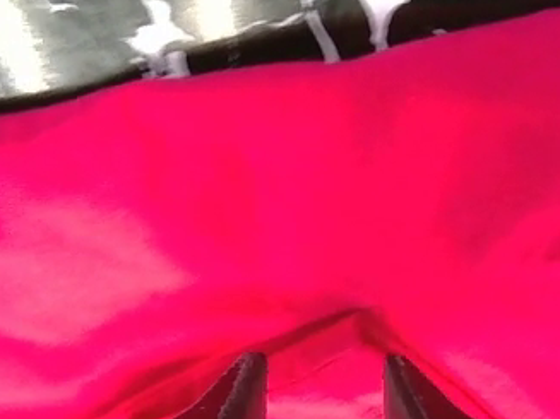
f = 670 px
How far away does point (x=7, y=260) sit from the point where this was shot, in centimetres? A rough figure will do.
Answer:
The range from the camera to point (x=7, y=260) is 16 cm.
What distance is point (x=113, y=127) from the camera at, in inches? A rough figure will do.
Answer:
Seen from the camera, point (x=113, y=127) lies at a depth of 5 in.
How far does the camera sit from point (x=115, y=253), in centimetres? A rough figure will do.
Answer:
Point (x=115, y=253) lies at roughly 15 cm from the camera.
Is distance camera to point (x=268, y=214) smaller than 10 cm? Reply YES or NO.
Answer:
NO
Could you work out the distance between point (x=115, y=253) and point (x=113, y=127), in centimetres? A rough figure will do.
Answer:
Point (x=115, y=253) and point (x=113, y=127) sit about 3 cm from each other.
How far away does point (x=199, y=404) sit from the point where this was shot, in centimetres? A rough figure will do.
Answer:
The z-distance from the camera to point (x=199, y=404) is 11 cm.
